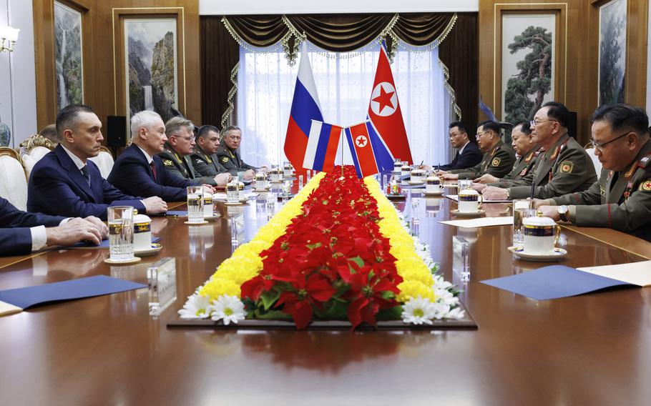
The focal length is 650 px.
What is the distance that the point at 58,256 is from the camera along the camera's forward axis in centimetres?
209

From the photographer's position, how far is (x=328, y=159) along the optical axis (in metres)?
4.47

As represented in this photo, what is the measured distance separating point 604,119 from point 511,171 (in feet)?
10.4

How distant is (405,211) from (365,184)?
0.94 meters

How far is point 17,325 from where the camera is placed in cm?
127

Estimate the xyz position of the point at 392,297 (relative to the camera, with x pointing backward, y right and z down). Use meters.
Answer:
(-1.20, 0.12, 0.17)

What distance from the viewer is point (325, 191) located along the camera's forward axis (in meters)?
3.05

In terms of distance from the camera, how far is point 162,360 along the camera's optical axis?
1.04 m

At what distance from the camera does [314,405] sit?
867mm

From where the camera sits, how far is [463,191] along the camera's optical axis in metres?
3.14

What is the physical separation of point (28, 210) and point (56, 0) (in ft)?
20.4

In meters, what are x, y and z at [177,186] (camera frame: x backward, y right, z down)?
(-5.13, -1.16, -0.13)

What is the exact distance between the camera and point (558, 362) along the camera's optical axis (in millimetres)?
1021

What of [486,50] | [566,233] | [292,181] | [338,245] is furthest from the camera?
[486,50]

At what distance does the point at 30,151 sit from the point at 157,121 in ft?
2.97

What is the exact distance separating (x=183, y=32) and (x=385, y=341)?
30.9 ft

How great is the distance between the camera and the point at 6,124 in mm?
7113

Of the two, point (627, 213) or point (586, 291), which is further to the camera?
point (627, 213)

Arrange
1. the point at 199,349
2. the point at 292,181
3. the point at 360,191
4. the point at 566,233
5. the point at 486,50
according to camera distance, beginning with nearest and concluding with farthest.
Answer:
the point at 199,349
the point at 566,233
the point at 360,191
the point at 292,181
the point at 486,50

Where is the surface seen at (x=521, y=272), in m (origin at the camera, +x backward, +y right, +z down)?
(-1.73, 0.52, 0.19)

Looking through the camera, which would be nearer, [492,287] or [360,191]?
[492,287]

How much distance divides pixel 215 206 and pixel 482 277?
2251 millimetres
